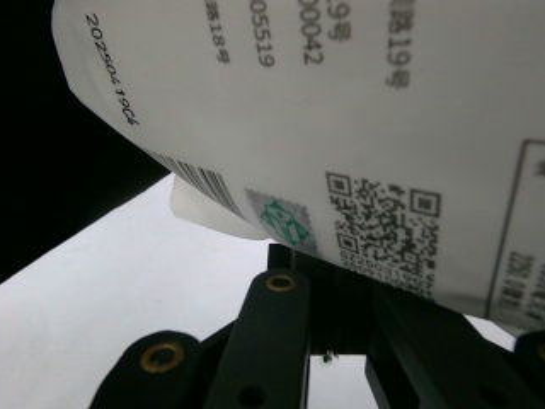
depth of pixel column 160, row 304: 261 mm
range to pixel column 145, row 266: 305 mm
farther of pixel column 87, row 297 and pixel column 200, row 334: pixel column 87, row 297
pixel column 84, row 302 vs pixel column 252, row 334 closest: pixel column 252, row 334
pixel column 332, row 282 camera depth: 84 mm
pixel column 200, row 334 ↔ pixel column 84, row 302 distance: 128 mm
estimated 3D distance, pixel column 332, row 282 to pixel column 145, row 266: 252 mm
